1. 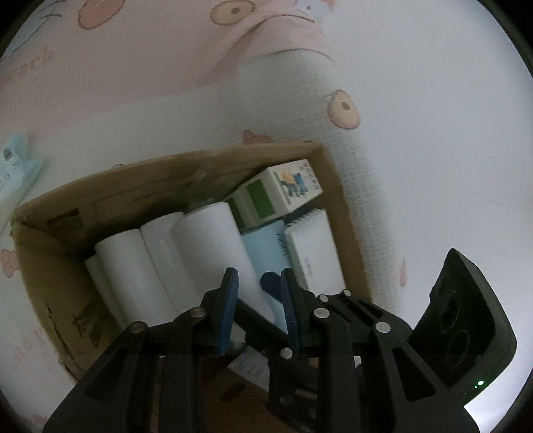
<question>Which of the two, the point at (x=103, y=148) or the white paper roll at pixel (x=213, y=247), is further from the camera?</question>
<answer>the point at (x=103, y=148)</answer>
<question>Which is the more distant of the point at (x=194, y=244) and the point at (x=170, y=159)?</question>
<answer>the point at (x=194, y=244)</answer>
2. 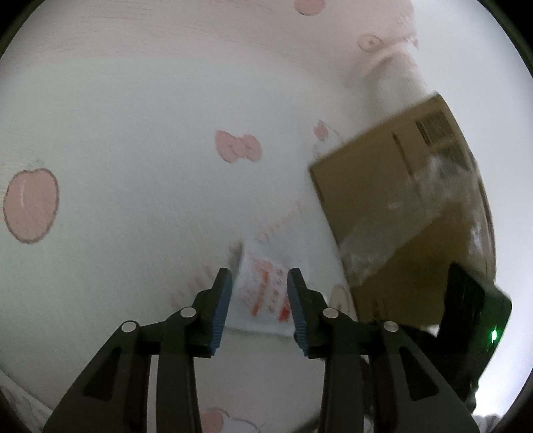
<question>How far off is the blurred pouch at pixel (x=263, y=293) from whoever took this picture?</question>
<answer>about 16.2 cm</answer>
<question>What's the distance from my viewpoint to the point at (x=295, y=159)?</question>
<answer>about 24.7 cm</answer>
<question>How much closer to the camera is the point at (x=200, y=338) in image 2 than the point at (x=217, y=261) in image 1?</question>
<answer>7.0 cm</answer>
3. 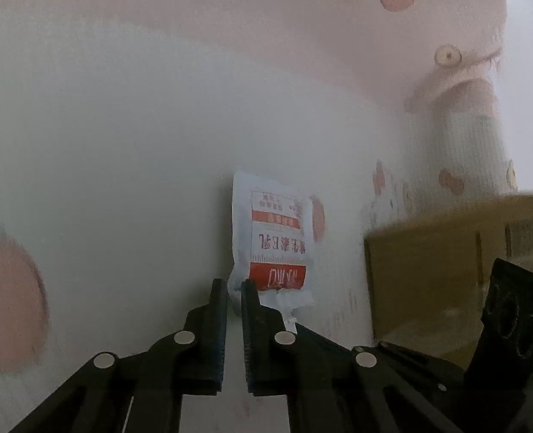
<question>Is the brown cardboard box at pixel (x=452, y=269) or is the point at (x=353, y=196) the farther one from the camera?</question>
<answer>the point at (x=353, y=196)</answer>
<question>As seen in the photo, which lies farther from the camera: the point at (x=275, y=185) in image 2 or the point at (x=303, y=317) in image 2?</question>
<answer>the point at (x=275, y=185) in image 2</answer>
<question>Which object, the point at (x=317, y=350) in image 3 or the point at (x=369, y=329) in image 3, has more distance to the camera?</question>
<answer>the point at (x=369, y=329) in image 3</answer>
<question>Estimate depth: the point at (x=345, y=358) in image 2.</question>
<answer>about 5.3 cm</answer>
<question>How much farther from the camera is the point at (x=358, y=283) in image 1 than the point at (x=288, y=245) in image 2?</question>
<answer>5.0 cm</answer>
